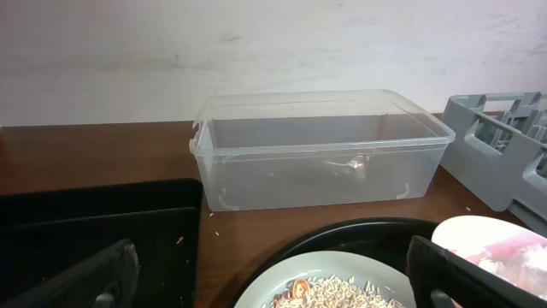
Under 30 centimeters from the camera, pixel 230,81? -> No
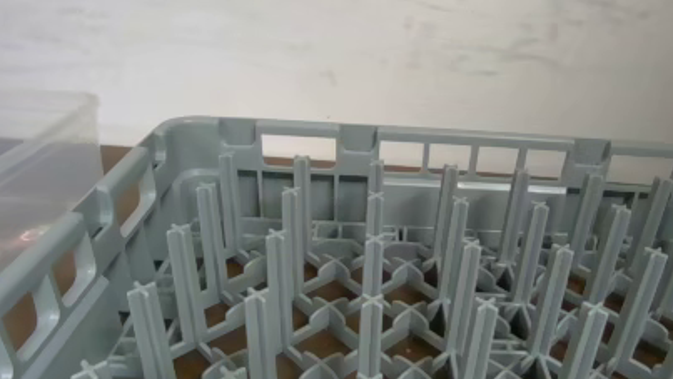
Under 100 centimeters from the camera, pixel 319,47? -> Yes
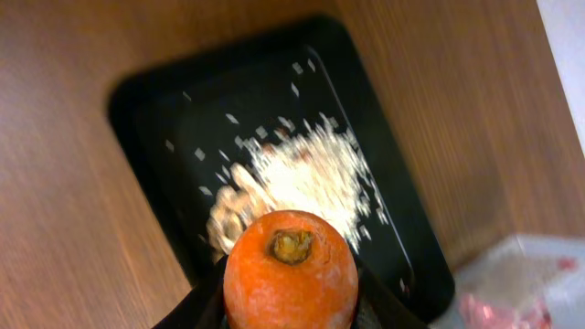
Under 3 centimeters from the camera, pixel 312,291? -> No
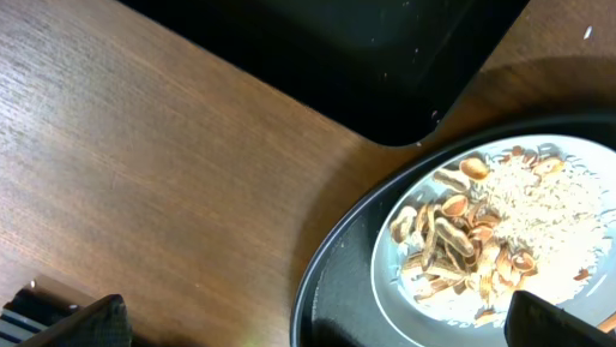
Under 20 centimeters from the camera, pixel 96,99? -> No
